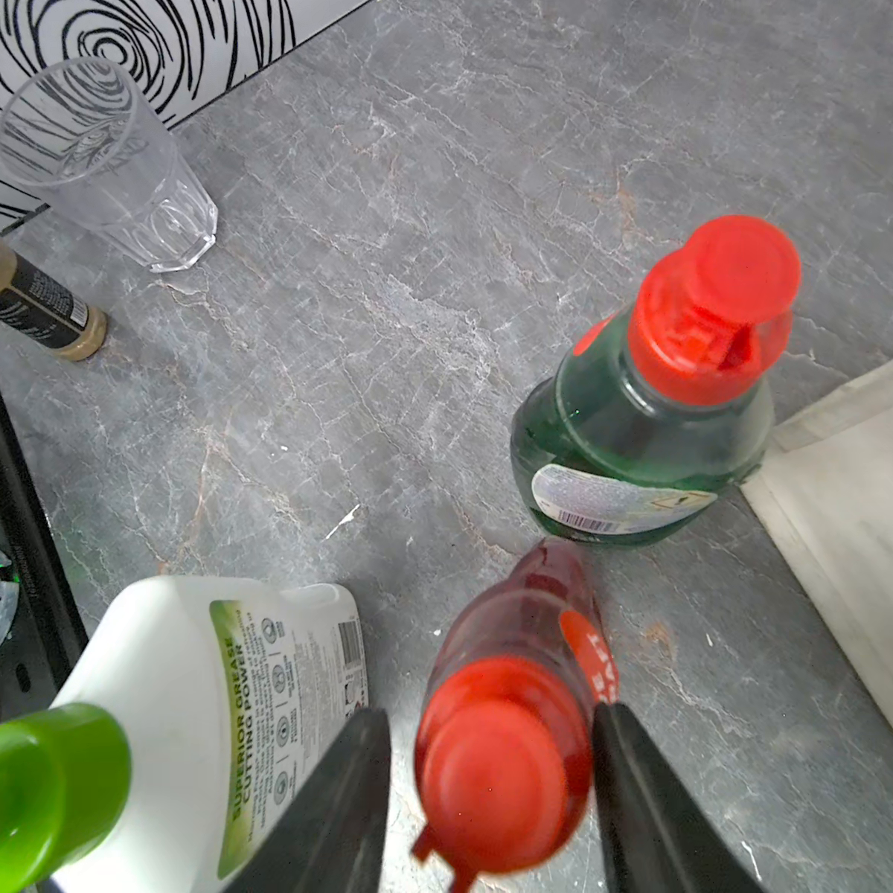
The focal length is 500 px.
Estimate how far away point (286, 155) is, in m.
0.369
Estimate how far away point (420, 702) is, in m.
0.266
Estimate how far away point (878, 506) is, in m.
0.203
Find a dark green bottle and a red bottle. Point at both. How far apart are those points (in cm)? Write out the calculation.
Dark green bottle: at (644, 429), depth ≈ 12.2 cm
Red bottle: at (525, 671), depth ≈ 8.5 cm
Offset in the image plane ≈ 5.1 cm
Depth offset = 12.2 − 8.5 = 3.7 cm
Straight-line distance = √(offset in the image plane² + depth offset²) = √(5.1² + 3.7²) = 6.3 cm
